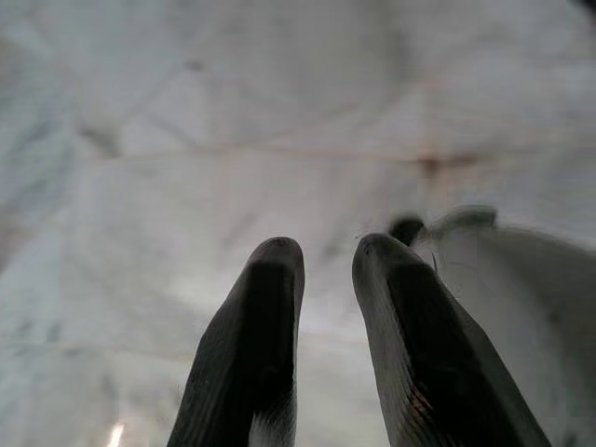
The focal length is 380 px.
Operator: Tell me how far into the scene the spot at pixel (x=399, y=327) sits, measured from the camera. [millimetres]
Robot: The depth is 63 millimeters.
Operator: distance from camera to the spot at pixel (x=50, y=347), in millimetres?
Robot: The camera is 833 millimeters from the spot at pixel (x=50, y=347).
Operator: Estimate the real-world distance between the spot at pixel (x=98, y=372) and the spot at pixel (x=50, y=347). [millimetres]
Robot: About 126 millimeters apart.
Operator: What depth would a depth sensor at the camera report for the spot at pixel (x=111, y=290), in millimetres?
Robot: It's 801 millimeters away.
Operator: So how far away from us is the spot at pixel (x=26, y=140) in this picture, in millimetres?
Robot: I'd say 835 millimeters.
